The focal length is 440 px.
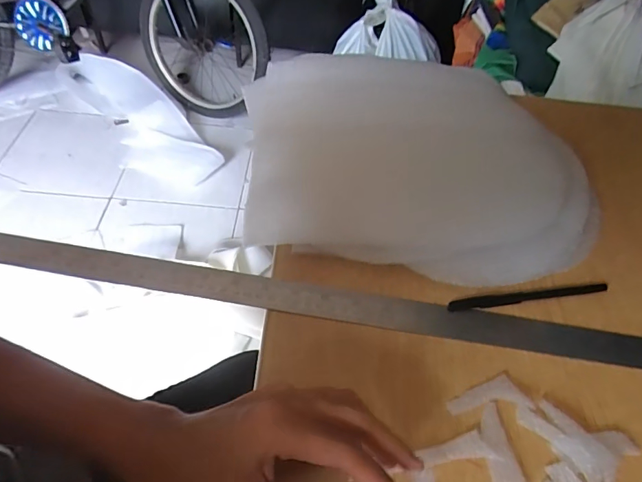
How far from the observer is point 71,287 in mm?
1175

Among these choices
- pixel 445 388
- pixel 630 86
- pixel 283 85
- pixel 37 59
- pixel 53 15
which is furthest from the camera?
pixel 37 59

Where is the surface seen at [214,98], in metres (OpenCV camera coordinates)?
(-0.425, -0.569, 1.742)

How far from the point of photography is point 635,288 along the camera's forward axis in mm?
389

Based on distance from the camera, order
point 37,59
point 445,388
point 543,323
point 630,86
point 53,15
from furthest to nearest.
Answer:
point 37,59, point 53,15, point 630,86, point 543,323, point 445,388

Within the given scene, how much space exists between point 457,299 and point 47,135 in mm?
1629

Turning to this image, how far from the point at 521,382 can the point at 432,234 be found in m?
0.13

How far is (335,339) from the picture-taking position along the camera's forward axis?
345 mm

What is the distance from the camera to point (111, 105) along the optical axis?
161.9 centimetres

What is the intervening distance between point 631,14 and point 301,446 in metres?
1.18

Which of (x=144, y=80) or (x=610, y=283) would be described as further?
(x=144, y=80)

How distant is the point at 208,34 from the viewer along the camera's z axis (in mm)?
1573

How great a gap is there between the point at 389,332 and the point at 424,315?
0.04 m

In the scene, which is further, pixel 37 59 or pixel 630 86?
pixel 37 59

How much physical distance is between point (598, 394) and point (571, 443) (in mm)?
55

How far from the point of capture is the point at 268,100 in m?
0.48

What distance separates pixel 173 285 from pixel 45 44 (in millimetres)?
1501

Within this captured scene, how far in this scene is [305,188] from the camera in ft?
1.28

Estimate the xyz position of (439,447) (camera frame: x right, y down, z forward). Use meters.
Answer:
(0.080, 0.139, 0.295)

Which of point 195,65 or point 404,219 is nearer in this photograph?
point 404,219

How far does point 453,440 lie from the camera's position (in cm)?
29.8

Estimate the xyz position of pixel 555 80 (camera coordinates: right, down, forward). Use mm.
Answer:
(562, -383, 1046)

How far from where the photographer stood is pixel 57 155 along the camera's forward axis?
1457 mm
